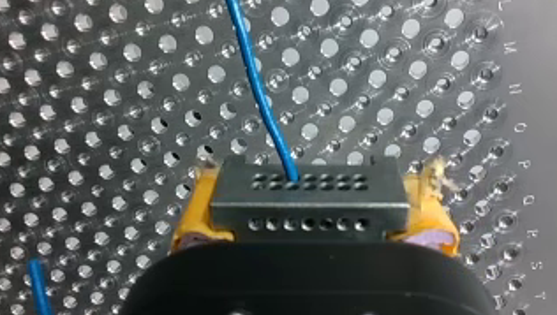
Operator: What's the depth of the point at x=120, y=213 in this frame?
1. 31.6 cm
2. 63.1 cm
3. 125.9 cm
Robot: 1
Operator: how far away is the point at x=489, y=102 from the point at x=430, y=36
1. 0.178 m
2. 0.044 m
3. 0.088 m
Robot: 2
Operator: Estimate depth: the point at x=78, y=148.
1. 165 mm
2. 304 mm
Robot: 2
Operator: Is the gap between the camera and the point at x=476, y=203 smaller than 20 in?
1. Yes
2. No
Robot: 1
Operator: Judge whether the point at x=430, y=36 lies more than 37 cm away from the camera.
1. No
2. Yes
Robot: 1
